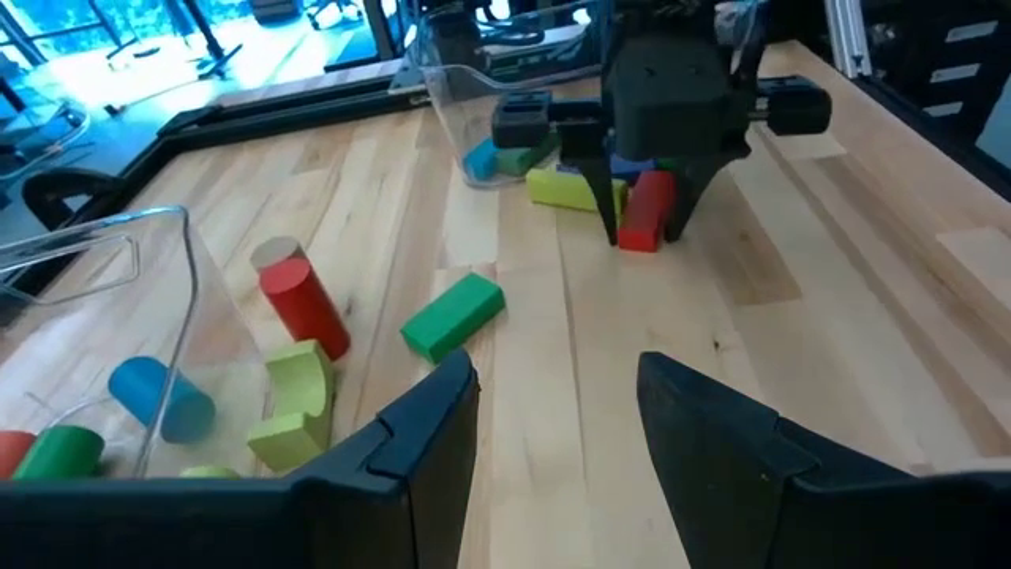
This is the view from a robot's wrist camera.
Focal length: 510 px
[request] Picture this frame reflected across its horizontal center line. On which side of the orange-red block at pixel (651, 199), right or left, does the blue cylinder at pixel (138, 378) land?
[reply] left
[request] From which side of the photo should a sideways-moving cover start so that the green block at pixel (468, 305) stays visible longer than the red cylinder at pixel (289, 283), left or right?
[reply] left
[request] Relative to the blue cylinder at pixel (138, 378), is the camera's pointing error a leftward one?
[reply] no
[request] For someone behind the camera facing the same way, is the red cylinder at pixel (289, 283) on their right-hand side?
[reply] no
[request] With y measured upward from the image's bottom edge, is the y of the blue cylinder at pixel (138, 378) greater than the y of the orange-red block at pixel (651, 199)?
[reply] no
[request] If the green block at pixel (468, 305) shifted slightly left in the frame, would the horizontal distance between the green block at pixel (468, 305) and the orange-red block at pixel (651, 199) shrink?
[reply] no
